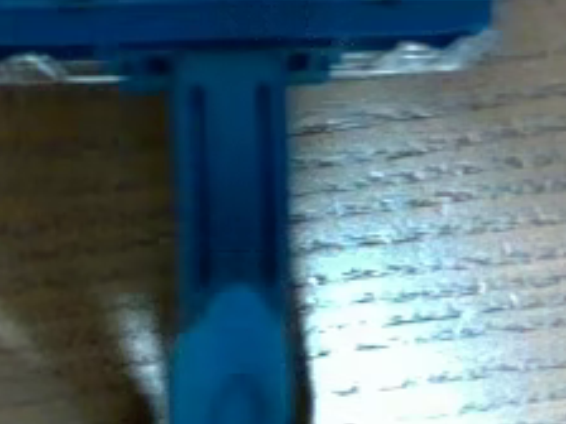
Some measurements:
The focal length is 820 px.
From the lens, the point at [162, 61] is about seven centimetres away.
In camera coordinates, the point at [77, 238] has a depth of eight centimetres.
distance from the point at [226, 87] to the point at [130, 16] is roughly one centimetre
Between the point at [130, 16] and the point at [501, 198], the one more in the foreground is the point at [130, 16].
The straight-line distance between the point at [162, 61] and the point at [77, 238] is two centimetres.
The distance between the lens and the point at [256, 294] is eight centimetres.
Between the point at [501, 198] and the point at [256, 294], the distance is three centimetres.
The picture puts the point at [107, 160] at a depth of eight centimetres.
